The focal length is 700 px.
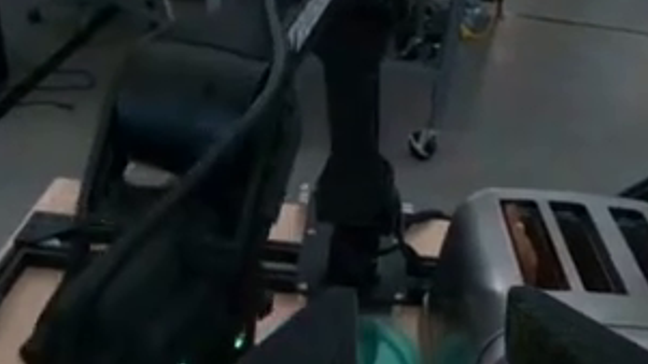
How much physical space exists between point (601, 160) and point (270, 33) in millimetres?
2978

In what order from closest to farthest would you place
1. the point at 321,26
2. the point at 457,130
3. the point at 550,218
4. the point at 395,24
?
the point at 321,26
the point at 395,24
the point at 550,218
the point at 457,130

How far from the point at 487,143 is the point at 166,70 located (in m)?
2.881

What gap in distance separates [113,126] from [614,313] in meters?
0.398

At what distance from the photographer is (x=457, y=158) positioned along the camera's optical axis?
292.2 centimetres

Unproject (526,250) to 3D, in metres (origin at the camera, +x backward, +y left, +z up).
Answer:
(-0.590, -0.176, -0.060)

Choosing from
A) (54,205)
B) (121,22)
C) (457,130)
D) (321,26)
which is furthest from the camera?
(121,22)

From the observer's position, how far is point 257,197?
31.0cm

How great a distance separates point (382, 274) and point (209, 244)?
1.698ft

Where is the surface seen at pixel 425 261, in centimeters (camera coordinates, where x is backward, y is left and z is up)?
(-81.5, -12.1, -9.4)

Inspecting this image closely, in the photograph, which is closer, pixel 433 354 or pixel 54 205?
pixel 433 354

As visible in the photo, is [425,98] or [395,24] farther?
[425,98]

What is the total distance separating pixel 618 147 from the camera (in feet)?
10.428

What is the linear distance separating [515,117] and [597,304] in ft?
9.683

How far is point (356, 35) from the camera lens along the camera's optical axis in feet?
1.759

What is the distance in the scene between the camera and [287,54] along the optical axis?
32.3 centimetres

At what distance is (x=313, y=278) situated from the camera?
79.5cm

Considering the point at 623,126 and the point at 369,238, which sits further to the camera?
the point at 623,126

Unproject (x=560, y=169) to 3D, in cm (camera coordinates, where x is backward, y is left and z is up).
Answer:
(-293.1, -102.3, 5.5)

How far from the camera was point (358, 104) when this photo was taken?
23.97 inches

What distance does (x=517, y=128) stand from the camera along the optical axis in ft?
10.624

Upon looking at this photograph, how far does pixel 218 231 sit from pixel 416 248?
24.24 inches

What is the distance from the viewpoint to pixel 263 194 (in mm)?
315
